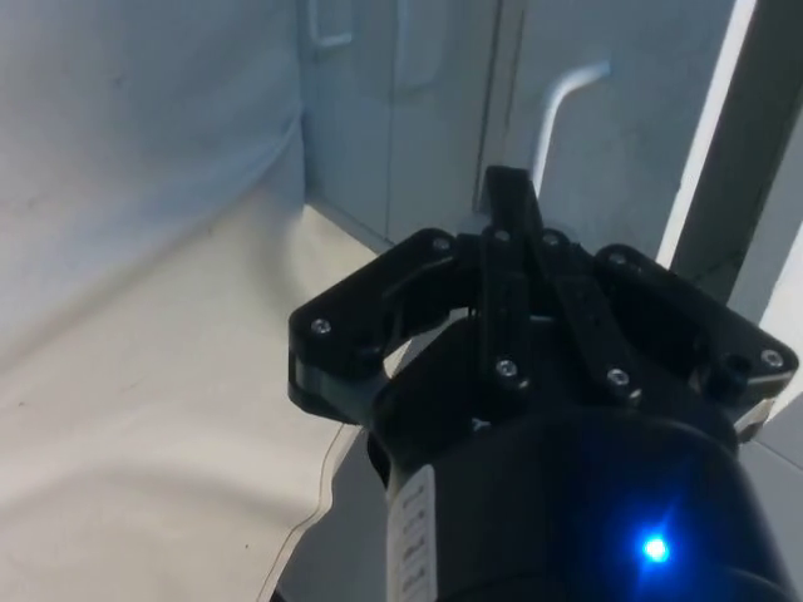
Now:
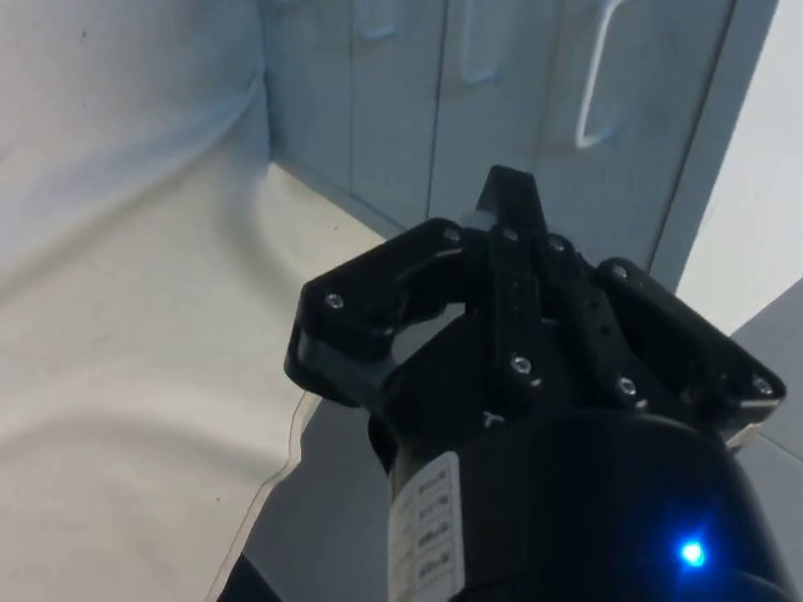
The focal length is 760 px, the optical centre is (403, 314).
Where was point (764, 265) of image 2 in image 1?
out of view
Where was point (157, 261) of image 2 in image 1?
[188, 307]
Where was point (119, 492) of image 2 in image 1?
[145, 540]
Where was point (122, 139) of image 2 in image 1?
[154, 186]
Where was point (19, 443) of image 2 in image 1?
[44, 493]
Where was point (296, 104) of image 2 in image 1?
[332, 148]
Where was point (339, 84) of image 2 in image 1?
[377, 129]
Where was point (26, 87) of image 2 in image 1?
[57, 135]
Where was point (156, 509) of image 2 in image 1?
[182, 557]
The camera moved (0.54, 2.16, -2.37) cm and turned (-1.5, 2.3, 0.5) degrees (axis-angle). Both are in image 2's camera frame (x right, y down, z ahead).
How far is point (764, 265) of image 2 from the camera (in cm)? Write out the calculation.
Match in image 1: out of view, so can't triangulate
Depth by eye: about 43.6 cm
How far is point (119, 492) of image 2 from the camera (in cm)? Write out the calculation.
Match in image 1: (145, 540)
Lens distortion: small
With the camera's turn undone = (145, 540) rotated by (1.5, -2.3, -0.5) degrees = (114, 524)
Disparity in y = 524 - 492 = 32 px
Pixels from centre = 524 - 314 = 210 px
Depth = (focal length * move down - pixels from centre * move ahead) / disparity = (760 * 2.16 - 210 * (-2.37)) / 32 = (1641.6 - (-497.7)) / 32 = 2139.3 / 32 = 66.9 cm
